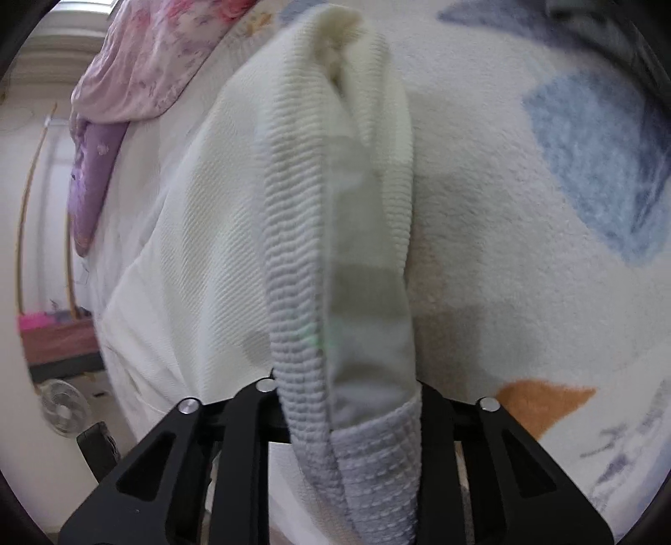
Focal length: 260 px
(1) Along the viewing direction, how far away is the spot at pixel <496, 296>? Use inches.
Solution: 3.8 inches
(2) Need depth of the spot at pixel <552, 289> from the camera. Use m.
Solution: 0.079 meters
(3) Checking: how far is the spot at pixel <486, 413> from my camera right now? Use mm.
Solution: 66 millimeters
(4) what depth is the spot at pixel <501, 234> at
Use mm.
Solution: 94 millimeters
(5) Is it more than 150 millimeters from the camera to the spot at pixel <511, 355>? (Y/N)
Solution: N
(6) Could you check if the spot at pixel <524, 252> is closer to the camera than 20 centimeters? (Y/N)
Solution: Y
